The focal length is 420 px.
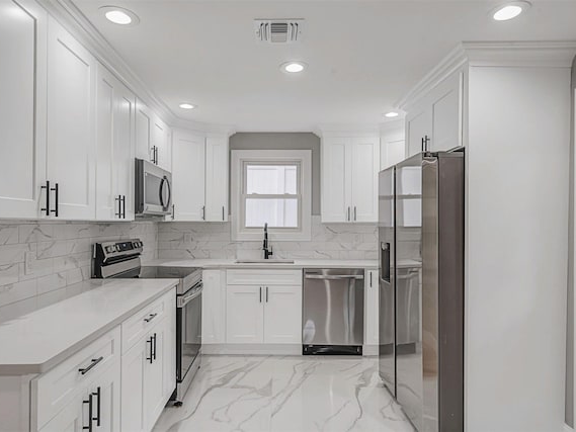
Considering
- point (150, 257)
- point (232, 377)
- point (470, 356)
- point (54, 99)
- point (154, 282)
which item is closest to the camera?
point (54, 99)

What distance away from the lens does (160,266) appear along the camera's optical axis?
12.9 ft

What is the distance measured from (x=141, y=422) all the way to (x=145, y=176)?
5.49 ft

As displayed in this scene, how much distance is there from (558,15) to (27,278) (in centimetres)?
304

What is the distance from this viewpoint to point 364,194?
4.50 metres

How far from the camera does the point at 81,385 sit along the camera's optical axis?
1.59 metres

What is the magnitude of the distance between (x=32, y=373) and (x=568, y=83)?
9.85 ft

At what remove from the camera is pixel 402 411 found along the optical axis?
117 inches

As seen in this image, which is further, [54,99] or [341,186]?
[341,186]

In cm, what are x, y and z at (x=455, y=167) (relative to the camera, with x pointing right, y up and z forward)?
(100, 29, 247)

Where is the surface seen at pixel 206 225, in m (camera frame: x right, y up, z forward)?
(-0.95, -0.11, 4.85)

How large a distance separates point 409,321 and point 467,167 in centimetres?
105

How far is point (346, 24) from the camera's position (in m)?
2.18

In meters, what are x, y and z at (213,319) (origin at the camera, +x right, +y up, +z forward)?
(-0.75, -1.04, 4.19)

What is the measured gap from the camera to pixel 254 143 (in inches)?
192

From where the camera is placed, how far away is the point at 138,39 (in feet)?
7.80

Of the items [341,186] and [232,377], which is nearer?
[232,377]

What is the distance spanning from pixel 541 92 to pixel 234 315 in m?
3.19

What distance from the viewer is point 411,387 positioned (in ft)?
8.83

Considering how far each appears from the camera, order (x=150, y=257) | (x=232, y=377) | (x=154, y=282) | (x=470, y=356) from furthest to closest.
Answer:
(x=150, y=257) > (x=232, y=377) > (x=154, y=282) > (x=470, y=356)

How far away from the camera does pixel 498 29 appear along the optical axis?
2.23 meters

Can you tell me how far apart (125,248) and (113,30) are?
1.82m
